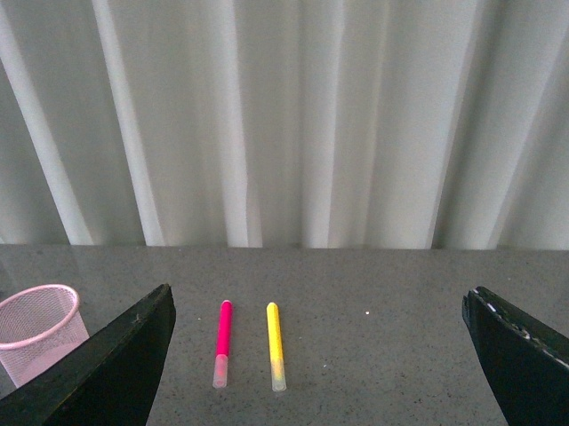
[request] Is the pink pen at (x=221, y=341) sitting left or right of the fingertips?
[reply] left
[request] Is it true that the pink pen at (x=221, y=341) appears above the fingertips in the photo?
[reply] no
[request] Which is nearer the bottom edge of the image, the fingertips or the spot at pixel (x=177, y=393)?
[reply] the spot at pixel (x=177, y=393)
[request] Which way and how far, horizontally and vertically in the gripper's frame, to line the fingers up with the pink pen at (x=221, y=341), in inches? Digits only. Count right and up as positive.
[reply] [-3.5, -11.5]
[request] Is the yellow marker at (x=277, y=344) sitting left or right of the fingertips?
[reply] left
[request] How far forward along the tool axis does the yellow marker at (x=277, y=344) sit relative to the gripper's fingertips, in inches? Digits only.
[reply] 8.9
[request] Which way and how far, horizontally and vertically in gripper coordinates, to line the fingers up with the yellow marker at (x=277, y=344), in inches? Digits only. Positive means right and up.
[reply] [-0.7, -11.4]
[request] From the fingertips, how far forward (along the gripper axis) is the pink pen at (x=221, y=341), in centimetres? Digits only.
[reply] 23.4
